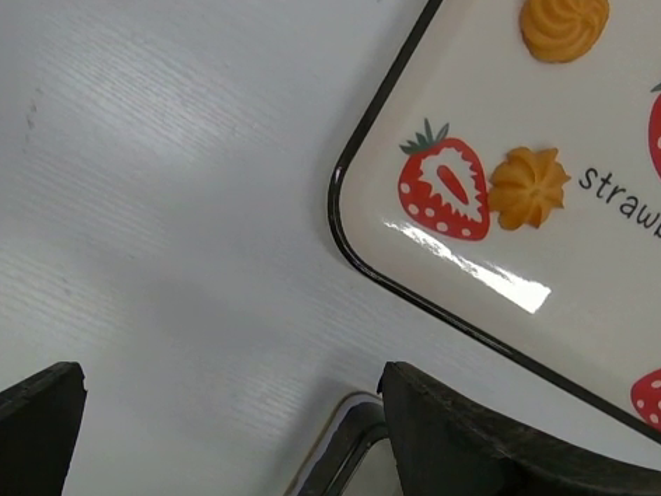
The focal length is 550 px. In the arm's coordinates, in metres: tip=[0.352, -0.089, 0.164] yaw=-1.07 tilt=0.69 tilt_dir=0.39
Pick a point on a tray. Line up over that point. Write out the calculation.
Tray: at (614, 285)
Going straight down, the gripper lands at: (218, 287)
Gap right in the picture: about 0.224 m
Gap up in the picture: about -0.004 m
Picture right, in the arm's axes = (cos(yaw), sin(yaw)) = (cos(-1.07), sin(-1.07)) = (0.480, -0.877)
Picture up, in the arm's axes = (-sin(yaw), cos(yaw)) = (0.877, 0.480)
Move = gap right * picture right + gap up * picture up = 0.224 * (0.480, -0.877) + (-0.004) * (0.877, 0.480) = (0.104, -0.198) m
Goal = tip + move = (0.352, -0.089) + (0.104, -0.198) = (0.456, -0.287) m
Distance to move = sqrt(0.104^2 + (-0.198)^2) = 0.224 m
Lined up to begin with (within 0.02 m)? 0.224 >= 0.02, so no
